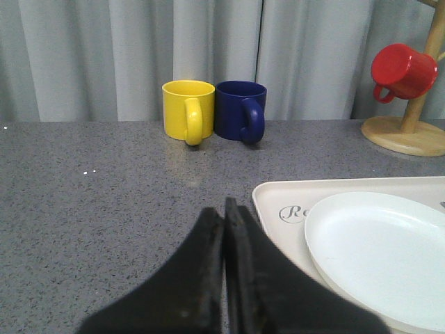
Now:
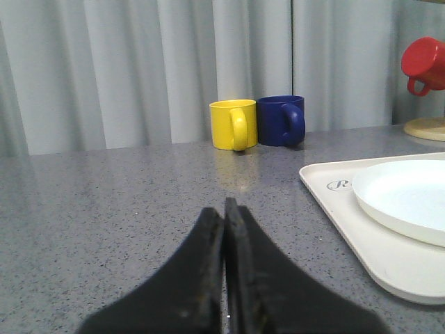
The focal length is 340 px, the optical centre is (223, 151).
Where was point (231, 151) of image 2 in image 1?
[183, 143]
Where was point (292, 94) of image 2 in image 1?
[255, 81]
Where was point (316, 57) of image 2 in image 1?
[284, 42]
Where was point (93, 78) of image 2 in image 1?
[23, 37]
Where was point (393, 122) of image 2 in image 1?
[352, 116]
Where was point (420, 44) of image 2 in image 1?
[394, 51]
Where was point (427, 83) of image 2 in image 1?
[392, 91]
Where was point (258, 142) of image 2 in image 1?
[213, 132]
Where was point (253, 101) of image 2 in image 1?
[212, 88]
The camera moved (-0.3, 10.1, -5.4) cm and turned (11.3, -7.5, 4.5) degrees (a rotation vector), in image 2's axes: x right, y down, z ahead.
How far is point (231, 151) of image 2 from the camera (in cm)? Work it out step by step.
Match in image 1: (183, 143)
Lens distortion: small
With the camera's turn undone = (183, 143) rotated by (-11.3, 7.5, -4.5) degrees = (230, 212)
Parallax in y = 212 − 151 = 61 px
Pixels from centre = 212 − 151 = 61 px
Depth = (focal length × move down − pixels from centre × move ahead) ÷ parallax = (340 × 10.1 − 61 × (-5.4)) ÷ 61 = (3434 − (-329.4)) ÷ 61 = 3763.4 ÷ 61 = 61.7 cm
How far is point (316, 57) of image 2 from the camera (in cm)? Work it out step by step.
Match in image 1: (284, 42)
Lens distortion: small
With the camera's turn undone = (284, 42) rotated by (-11.3, 7.5, -4.5) degrees = (321, 104)
Parallax in y = 104 − 57 = 47 px
Pixels from centre = 104 − 151 = -47 px
Depth = (focal length × move down − pixels from centre × move ahead) ÷ parallax = (340 × 10.1 − (-47) × (-5.4)) ÷ 47 = (3434 − 253.8) ÷ 47 = 3180.2 ÷ 47 = 67.7 cm
